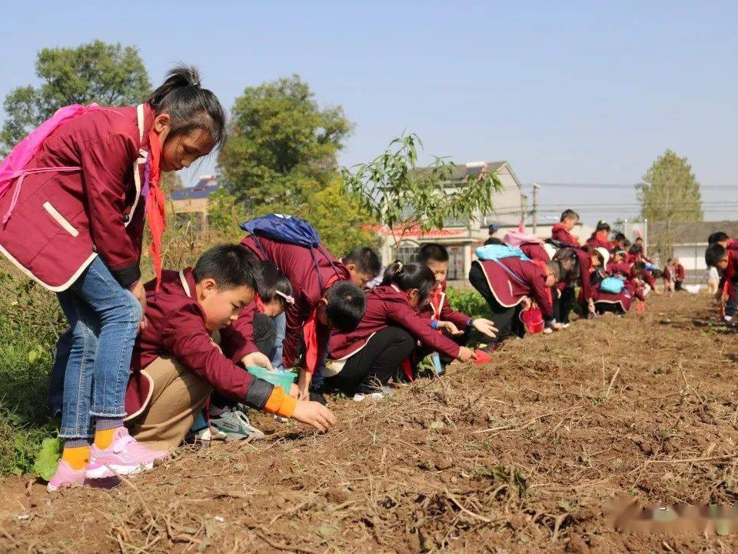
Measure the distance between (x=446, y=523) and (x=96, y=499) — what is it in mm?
1448

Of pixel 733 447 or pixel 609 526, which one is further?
pixel 733 447

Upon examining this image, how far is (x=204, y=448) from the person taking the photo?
399cm

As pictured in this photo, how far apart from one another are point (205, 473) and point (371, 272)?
10.6ft

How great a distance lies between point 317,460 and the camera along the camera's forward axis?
3415 mm

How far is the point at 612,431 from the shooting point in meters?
3.60

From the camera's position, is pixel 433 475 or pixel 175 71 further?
pixel 175 71

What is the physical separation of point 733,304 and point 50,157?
10.8 meters

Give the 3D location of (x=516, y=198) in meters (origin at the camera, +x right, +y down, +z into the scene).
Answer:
(12.98, -6.95, 66.71)

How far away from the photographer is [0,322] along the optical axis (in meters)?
5.70

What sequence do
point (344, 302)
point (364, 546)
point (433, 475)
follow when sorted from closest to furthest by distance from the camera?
point (364, 546)
point (433, 475)
point (344, 302)

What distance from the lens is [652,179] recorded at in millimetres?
59538

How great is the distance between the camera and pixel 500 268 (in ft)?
30.3

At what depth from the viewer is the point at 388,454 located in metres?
3.41

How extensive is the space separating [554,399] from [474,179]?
5.48 m

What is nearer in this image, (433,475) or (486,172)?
(433,475)

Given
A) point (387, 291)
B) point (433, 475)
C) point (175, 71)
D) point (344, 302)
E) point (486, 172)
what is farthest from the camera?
point (486, 172)

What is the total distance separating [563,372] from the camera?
18.9 ft

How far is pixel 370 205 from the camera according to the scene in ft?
30.9

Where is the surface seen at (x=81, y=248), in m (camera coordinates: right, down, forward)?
(-1.25, -0.12, 3.31)

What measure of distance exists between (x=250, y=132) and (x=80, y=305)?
42.8 m

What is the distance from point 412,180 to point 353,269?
126 inches

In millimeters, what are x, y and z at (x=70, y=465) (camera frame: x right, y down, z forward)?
(-1373, 864, 3516)
